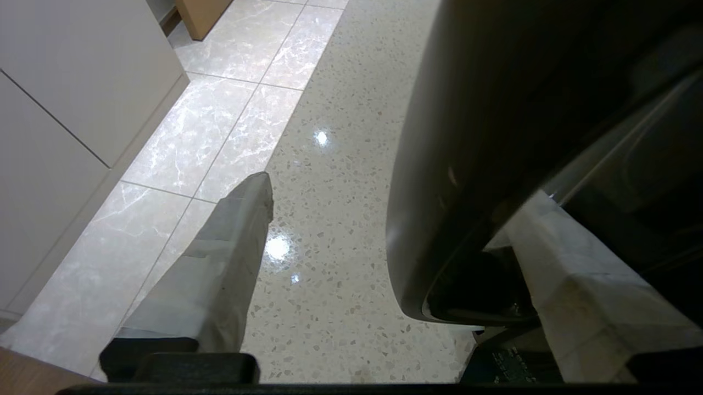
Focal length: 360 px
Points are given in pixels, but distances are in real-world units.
Between the point at 249,23 and the point at 122,171, how far is it? Round it.
=> Best guess: 98 cm.
How much distance lies between the point at 212,154 and the point at 71,70, point to point? Round it.
=> It comes to 48 cm.
i need the depth for the point at 424,329
Round it.
=> 21 cm from the camera.
Tell me how far into the scene the point at 122,171 sits, measured from the camera. Round it.
=> The depth is 132 cm.
Work out how far the point at 327,300 is from the camera's viewpoint. Round it.
=> It's 22 cm away.
Find the distance between the point at 416,16 and the camera. Round it.
=> Close to 35 cm.
Is the point at 71,70 nearer than 70 cm to the camera or not? (Y/N)
=> N.
Can you tell how far the point at 212,154 is from the camera? Round it.
=> Roughly 136 cm.
